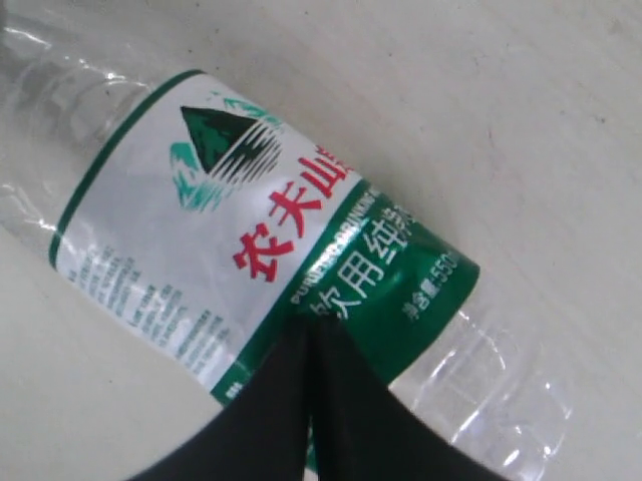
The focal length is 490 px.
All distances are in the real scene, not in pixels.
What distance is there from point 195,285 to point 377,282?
0.042m

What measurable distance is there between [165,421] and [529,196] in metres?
0.137

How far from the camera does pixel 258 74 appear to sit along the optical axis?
0.435 ft

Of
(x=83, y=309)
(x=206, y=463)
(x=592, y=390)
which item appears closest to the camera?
(x=206, y=463)

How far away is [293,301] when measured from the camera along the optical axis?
110 millimetres

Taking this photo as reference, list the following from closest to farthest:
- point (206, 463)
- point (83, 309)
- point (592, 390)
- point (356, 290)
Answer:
point (206, 463) < point (356, 290) < point (592, 390) < point (83, 309)

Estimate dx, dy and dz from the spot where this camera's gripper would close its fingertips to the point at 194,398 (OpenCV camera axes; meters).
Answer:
(-0.042, 0.028, 0.048)

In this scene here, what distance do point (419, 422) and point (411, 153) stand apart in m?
0.073

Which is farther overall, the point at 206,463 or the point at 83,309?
the point at 83,309

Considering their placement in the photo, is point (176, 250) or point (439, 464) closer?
point (439, 464)

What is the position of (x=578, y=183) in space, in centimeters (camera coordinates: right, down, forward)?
(6.3, -0.9, 12.2)

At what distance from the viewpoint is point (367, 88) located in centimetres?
12.6

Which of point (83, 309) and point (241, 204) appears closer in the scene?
point (241, 204)

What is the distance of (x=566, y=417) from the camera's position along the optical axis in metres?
0.141

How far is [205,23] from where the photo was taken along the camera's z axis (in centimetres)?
13.2

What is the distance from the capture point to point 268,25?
12.8cm

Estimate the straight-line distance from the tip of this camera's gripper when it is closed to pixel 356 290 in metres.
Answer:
0.022

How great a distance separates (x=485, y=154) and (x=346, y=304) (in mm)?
52

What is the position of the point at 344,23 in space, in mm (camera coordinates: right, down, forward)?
(6, -49, 123)

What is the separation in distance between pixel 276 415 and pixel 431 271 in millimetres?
50

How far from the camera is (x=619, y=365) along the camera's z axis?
13.2 centimetres

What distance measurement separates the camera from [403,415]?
7.6 cm

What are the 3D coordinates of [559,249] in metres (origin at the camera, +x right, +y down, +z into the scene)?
(0.061, 0.007, 0.127)

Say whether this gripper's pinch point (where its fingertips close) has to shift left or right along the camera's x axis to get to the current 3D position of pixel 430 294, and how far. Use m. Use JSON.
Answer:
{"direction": "right", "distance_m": 0.025}

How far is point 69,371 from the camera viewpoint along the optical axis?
17.3 centimetres

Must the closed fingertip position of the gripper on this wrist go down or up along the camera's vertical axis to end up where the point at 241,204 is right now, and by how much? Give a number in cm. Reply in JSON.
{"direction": "up", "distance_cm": 3.5}
